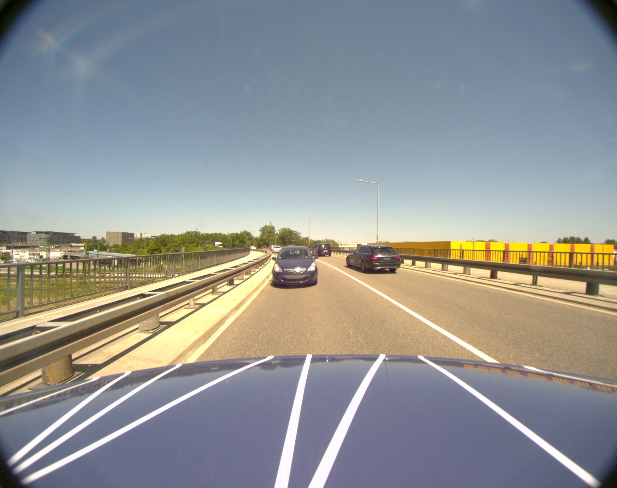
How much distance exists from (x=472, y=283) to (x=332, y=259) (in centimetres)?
1418

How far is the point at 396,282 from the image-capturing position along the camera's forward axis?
8.77 meters

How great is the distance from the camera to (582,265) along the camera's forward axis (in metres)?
7.70

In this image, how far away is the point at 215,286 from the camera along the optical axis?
5.59 metres

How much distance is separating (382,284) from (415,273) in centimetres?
387

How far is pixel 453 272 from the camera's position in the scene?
10.7 metres

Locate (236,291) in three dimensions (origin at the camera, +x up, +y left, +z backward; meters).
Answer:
(-1.53, 2.47, -7.33)

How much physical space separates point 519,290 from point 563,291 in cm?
102

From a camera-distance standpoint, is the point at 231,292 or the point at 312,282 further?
the point at 312,282

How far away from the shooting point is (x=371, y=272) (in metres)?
10.4

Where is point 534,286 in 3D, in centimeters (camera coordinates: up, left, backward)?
(-123, -688, -663)

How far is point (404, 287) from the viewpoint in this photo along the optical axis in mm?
7852

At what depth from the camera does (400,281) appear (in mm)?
9101

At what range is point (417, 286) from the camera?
7899mm

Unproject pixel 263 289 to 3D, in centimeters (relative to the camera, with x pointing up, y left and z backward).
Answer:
(-163, 175, -813)

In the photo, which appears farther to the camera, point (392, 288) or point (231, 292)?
point (392, 288)

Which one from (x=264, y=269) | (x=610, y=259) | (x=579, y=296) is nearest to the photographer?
(x=579, y=296)

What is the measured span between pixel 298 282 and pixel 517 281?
8049 millimetres

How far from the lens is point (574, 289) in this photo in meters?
6.60

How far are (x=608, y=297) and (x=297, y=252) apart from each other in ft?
29.2

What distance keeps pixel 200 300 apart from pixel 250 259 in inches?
696

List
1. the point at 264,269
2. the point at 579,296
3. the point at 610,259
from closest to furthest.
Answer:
1. the point at 579,296
2. the point at 610,259
3. the point at 264,269

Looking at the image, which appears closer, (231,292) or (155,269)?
(231,292)
